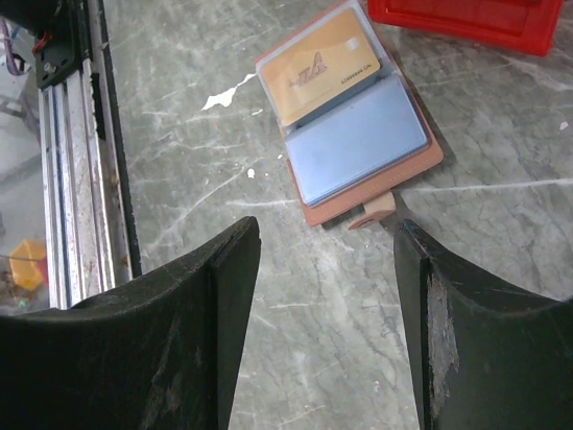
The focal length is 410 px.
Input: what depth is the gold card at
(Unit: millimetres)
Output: 302 millimeters
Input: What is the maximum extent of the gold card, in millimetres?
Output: 85 millimeters
